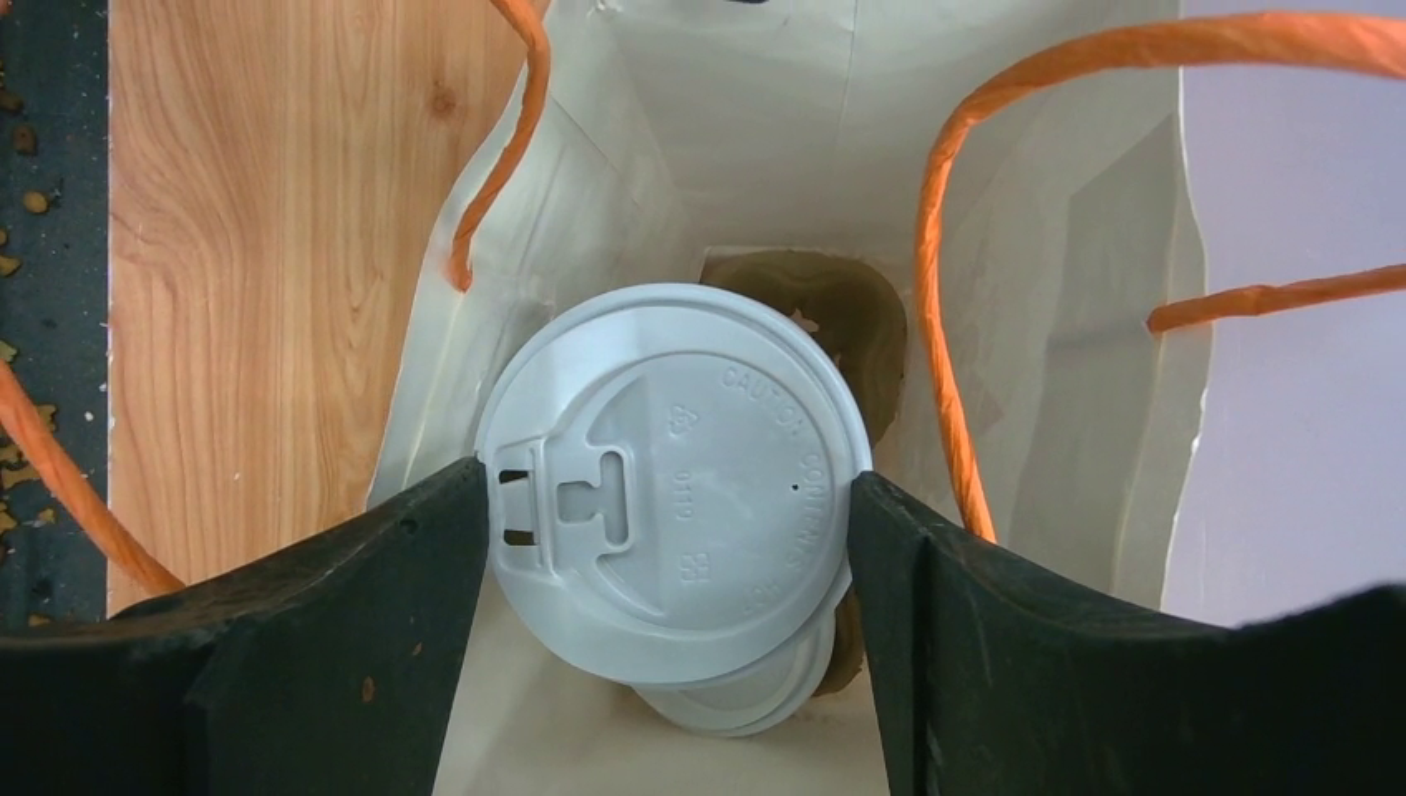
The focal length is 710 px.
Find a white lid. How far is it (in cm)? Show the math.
Pixel: (670, 443)
Endpoints: (650, 286), (704, 681)
Size in pixels = sqrt((704 - 650)^2 + (681 - 286)^2) = 399 px
Physical size ≈ 7.9 cm
Distance from the camera = focal length * physical size / size in pixels = 710 * 7.9 / 399 = 14.1 cm
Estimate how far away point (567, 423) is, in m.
0.143
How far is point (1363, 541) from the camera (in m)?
0.507
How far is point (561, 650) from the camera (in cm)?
14.3
